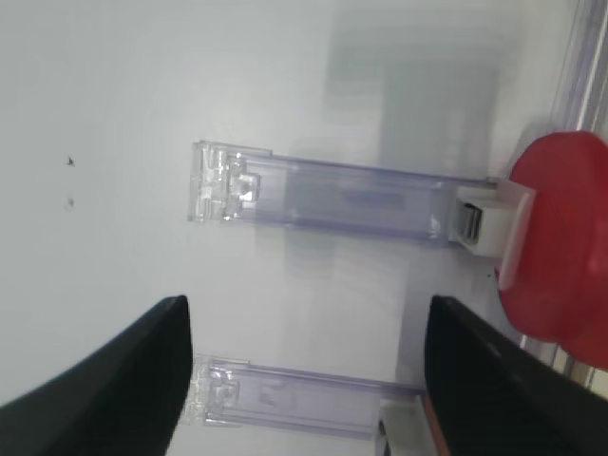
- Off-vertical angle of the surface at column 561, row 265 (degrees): 5
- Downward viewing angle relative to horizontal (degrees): 74
